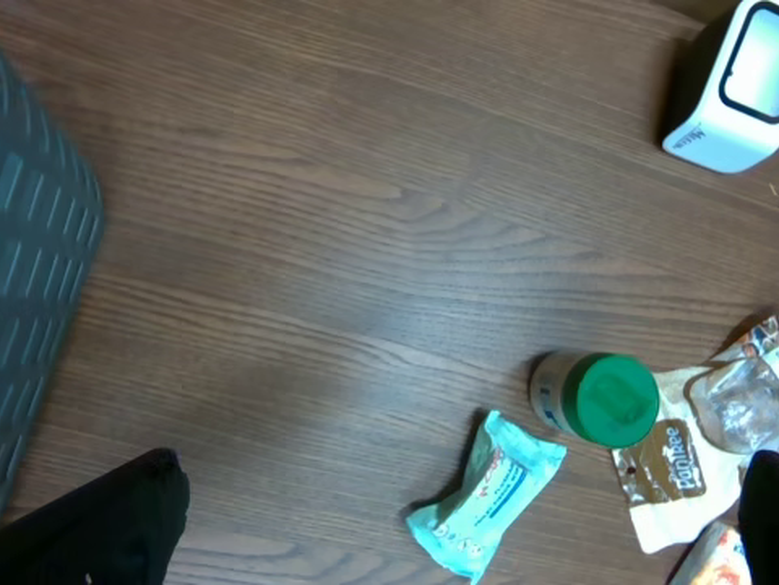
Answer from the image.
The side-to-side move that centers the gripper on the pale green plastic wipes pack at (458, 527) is 1.1 cm right.
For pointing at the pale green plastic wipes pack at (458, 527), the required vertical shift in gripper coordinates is down.
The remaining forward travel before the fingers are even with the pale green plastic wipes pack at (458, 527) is 20.1 cm.
